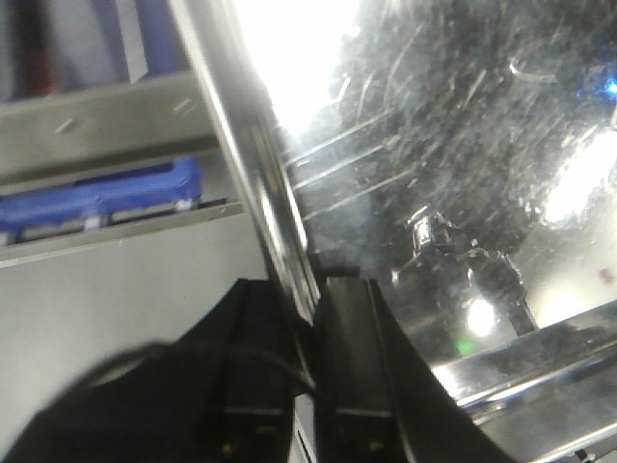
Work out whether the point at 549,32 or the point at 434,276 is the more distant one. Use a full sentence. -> Comparing the point at 549,32 with the point at 434,276, the object at greater depth is the point at 434,276.
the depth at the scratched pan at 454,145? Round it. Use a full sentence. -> The estimated depth of the scratched pan at 454,145 from the camera is 14 centimetres.
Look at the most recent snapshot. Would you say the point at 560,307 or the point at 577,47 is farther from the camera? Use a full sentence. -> From the camera's viewpoint, the farther of the point at 560,307 and the point at 577,47 is the point at 560,307.
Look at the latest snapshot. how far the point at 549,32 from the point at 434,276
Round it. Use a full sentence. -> The distance of the point at 549,32 from the point at 434,276 is about 8 centimetres.
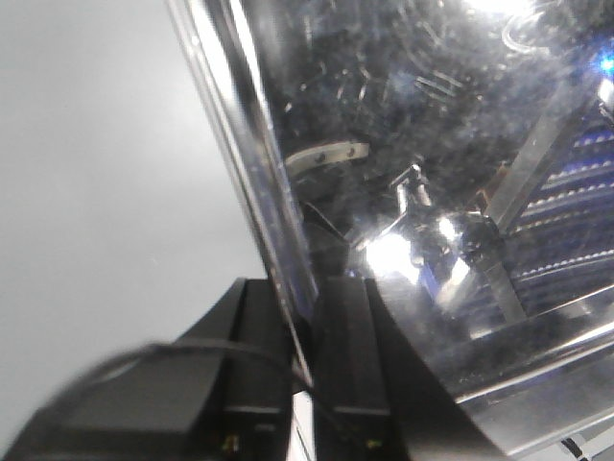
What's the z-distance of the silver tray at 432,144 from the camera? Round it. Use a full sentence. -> Along the camera's viewing axis, the silver tray at 432,144 is 19 centimetres out.
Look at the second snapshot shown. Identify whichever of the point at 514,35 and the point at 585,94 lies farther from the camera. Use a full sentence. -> Seen from the camera, of the point at 514,35 and the point at 585,94 the further one is the point at 585,94.
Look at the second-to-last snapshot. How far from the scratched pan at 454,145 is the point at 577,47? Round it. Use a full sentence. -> The vector from the point at 577,47 to the scratched pan at 454,145 has a length of 5 centimetres.
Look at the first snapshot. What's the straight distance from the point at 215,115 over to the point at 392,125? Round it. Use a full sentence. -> The point at 215,115 and the point at 392,125 are 5 centimetres apart.
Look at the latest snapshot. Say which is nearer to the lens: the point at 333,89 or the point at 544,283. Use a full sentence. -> In the comparison between the point at 333,89 and the point at 544,283, the closer to the camera is the point at 333,89.
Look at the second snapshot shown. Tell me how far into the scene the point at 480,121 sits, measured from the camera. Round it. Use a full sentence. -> Judging by eye, the point at 480,121 is 19 centimetres from the camera.
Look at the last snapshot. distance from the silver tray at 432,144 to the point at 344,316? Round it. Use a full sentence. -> The straight-line distance between the silver tray at 432,144 and the point at 344,316 is 11 centimetres.
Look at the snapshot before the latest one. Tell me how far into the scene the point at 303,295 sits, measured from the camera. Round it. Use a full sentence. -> Along the camera's viewing axis, the point at 303,295 is 12 centimetres out.
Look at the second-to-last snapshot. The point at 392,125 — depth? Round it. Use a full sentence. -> The point at 392,125 appears at a camera distance of 14 centimetres.
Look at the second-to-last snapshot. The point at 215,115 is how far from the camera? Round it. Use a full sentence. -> The point at 215,115 lies at roughly 11 centimetres from the camera.
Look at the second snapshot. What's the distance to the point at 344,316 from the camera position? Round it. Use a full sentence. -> From where the picture was taken, the point at 344,316 is about 10 centimetres away.
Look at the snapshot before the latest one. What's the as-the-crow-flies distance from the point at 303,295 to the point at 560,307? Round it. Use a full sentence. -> In the real scene, the point at 303,295 and the point at 560,307 are separated by 11 centimetres, point to point.
